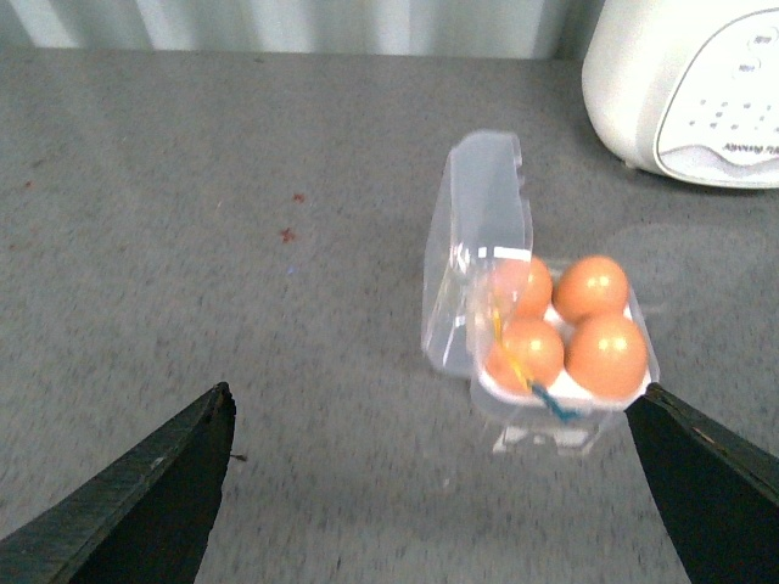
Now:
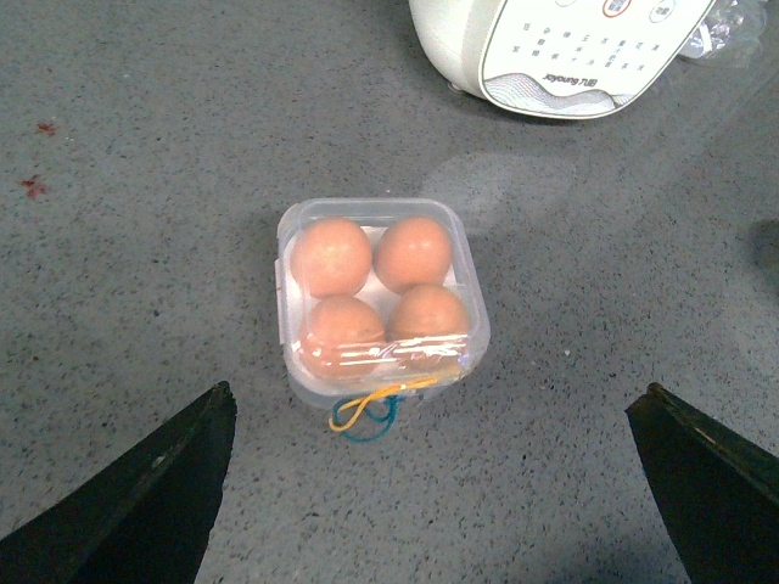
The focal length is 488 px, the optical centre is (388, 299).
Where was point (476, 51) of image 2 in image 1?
[651, 128]
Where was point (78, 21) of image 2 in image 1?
[324, 130]
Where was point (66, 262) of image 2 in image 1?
[304, 290]
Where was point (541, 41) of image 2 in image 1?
[718, 114]
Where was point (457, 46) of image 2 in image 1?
[630, 126]
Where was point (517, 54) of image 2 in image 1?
[694, 127]
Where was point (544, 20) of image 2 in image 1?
[721, 94]
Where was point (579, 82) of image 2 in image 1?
[764, 150]
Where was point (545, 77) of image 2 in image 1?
[725, 147]
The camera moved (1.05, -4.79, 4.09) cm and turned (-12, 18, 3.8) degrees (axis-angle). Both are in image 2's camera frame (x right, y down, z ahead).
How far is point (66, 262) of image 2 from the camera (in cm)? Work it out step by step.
In image 1: (304, 290)
Lens distortion: small
Corrected for the turn = (304, 290) rotated by (12, -18, -3.8) degrees = (121, 190)
Disparity in y = 190 - 262 = -72 px
Pixels from centre = 190 - 299 = -109 px
Depth = (focal length * move down - pixels from centre * move ahead) / disparity = (488 * (-4.79) - (-109) * 4.09) / (-72) = (-2337.52 - (-445.81)) / (-72) = -1891.71 / (-72) = 26.3 cm
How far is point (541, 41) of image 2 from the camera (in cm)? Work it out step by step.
In image 1: (718, 114)
Lens distortion: small
Corrected for the turn = (718, 114) rotated by (12, -18, -3.8) degrees = (535, 7)
Disparity in y = 7 - 41 = -34 px
Pixels from centre = 7 - 299 = -292 px
Depth = (focal length * move down - pixels from centre * move ahead) / disparity = (488 * (-4.79) - (-292) * 4.09) / (-34) = (-2337.52 - (-1194.28)) / (-34) = -1143.24 / (-34) = 33.6 cm
